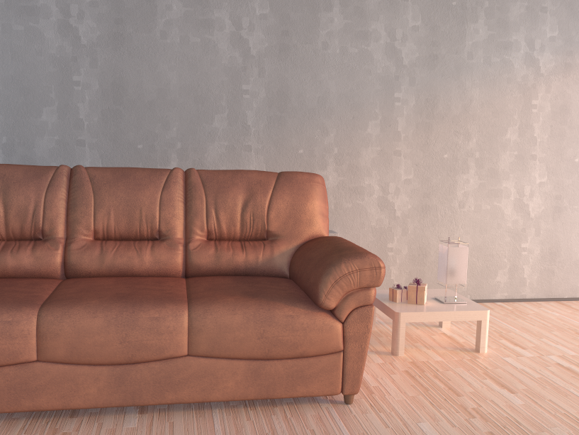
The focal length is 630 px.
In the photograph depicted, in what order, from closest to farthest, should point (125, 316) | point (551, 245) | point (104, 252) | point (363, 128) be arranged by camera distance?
point (125, 316)
point (104, 252)
point (363, 128)
point (551, 245)

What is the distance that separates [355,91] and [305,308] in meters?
2.13

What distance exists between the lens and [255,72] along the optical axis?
4149 mm

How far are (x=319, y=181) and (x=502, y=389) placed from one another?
1.38m

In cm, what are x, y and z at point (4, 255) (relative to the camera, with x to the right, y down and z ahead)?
(-130, 17, 290)

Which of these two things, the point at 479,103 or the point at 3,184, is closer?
the point at 3,184

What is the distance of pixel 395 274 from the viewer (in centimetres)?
448

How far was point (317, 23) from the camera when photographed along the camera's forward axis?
4.19 metres

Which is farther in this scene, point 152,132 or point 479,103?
point 479,103

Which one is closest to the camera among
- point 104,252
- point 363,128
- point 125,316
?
point 125,316

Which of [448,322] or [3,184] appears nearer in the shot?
[3,184]

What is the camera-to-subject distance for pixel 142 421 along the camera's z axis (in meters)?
2.46

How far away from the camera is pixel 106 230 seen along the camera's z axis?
10.1 feet

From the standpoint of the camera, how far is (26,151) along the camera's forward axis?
13.0ft

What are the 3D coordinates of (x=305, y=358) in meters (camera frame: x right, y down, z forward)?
(0.06, 0.58, 2.59)

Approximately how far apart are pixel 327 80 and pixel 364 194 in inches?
32.2

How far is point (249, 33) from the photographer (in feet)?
13.5

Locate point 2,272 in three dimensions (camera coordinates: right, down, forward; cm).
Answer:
(-130, 25, 289)

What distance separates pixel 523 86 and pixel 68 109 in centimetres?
312

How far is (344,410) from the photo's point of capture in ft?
8.55

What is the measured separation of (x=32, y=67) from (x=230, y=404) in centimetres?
249

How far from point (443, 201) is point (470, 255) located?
458 mm

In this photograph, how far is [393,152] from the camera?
4.38 meters
